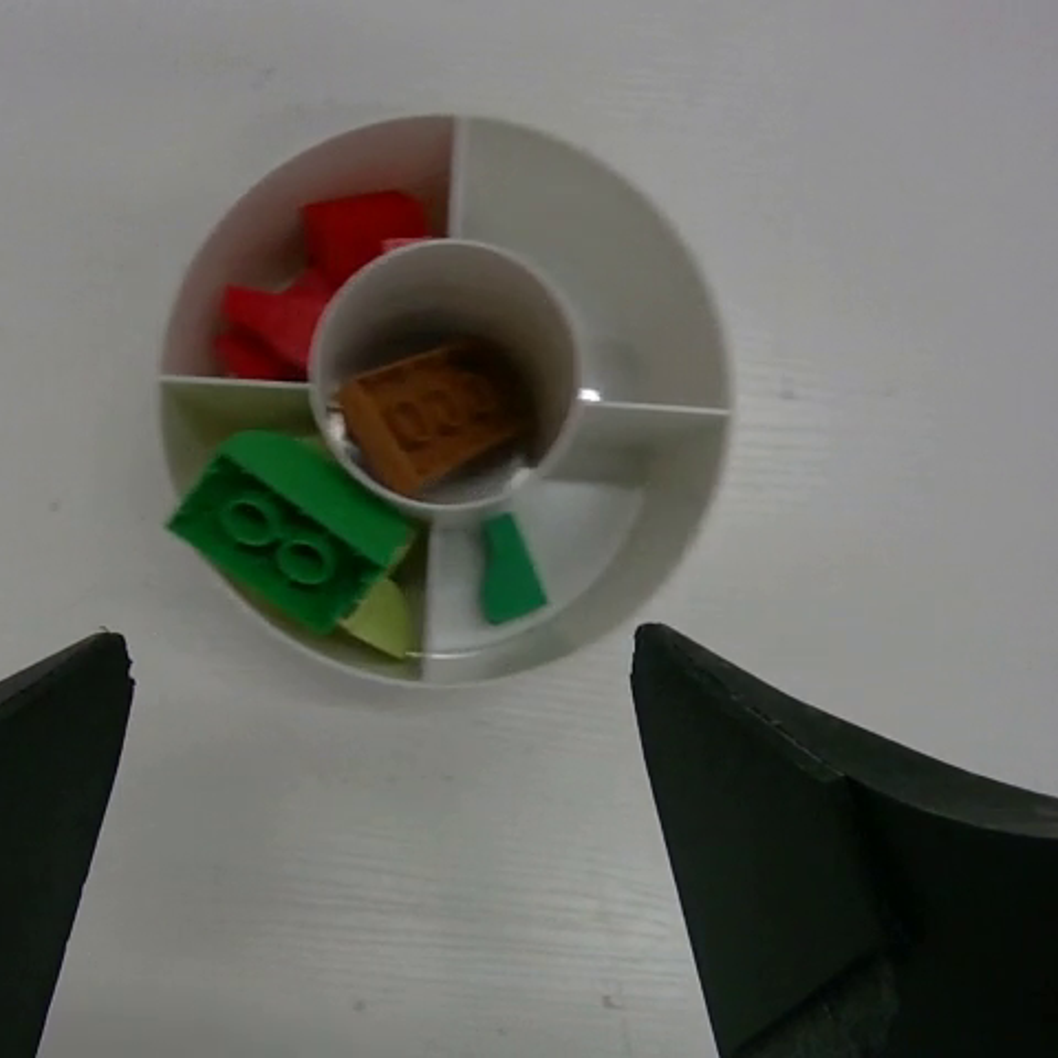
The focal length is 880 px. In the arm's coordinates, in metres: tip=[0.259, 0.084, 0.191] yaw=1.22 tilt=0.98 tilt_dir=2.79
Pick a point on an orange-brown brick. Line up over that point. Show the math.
Orange-brown brick: pixel (428, 413)
Going straight down, the gripper lands at: (390, 640)
Error right in the picture ≈ 0.011 m
Error up in the picture ≈ 0.060 m
Picture right, in the arm's axes = (cos(yaw), sin(yaw)) = (cos(1.22), sin(1.22)) = (0.344, 0.939)
Picture up, in the arm's axes = (-sin(yaw), cos(yaw)) = (-0.939, 0.344)
Move = error right × picture right + error up × picture up = 0.011 × (0.344, 0.939) + 0.060 × (-0.939, 0.344) = (-0.053, 0.031) m
Target = tip + move = (0.259, 0.084) + (-0.053, 0.031) = (0.206, 0.115) m
Length of the move = √((-0.053)² + 0.031²) = 0.061 m
Lined up to begin with (within 0.02 m)? 0.061 ≥ 0.02, so no
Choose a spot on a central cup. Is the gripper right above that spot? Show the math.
Central cup: pixel (437, 292)
Going straight down, the gripper lands at: (390, 640)
Error right in the picture ≈ 0.013 m
Error up in the picture ≈ 0.086 m
Picture right, in the arm's axes = (cos(yaw), sin(yaw)) = (cos(1.22), sin(1.22)) = (0.344, 0.939)
Picture up, in the arm's axes = (-sin(yaw), cos(yaw)) = (-0.939, 0.344)
Move = error right × picture right + error up × picture up = 0.013 × (0.344, 0.939) + 0.086 × (-0.939, 0.344) = (-0.076, 0.042) m
Target = tip + move = (0.259, 0.084) + (-0.076, 0.042) = (0.183, 0.126) m
Length of the move = √((-0.076)² + 0.042²) = 0.087 m
Lined up (within 0.02 m)? 0.087 ≥ 0.02, so no
